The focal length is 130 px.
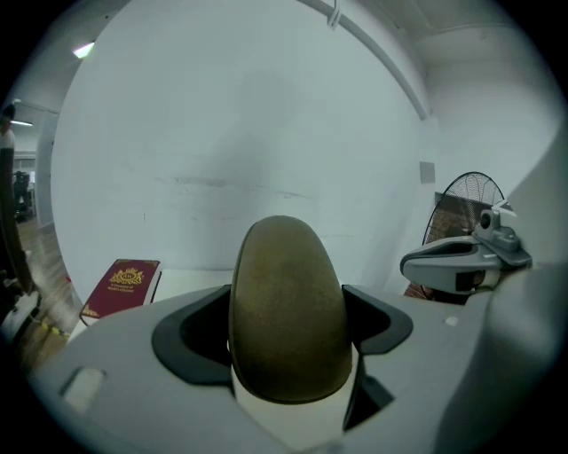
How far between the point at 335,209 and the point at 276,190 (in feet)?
0.891

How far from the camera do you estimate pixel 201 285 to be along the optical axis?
31.5 cm

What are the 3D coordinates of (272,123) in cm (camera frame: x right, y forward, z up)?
(-3.7, 33.5, 29.9)

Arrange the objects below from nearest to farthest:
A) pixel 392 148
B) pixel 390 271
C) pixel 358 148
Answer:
pixel 358 148 → pixel 392 148 → pixel 390 271

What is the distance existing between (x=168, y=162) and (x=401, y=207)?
4.283ft

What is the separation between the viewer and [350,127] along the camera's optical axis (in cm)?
44.1

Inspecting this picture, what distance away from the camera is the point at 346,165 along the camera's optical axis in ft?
1.603

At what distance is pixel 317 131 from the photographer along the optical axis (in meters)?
0.396

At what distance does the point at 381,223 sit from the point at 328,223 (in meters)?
0.460

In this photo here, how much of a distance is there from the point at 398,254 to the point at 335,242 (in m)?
0.997

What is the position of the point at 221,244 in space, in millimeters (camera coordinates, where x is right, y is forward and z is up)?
(-195, 383, -57)

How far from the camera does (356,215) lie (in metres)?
0.598

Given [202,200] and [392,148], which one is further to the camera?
[392,148]

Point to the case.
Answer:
(285, 306)

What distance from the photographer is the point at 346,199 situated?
0.540 metres

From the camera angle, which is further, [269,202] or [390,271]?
[390,271]

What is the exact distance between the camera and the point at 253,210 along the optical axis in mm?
395

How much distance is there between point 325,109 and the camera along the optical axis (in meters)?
0.378
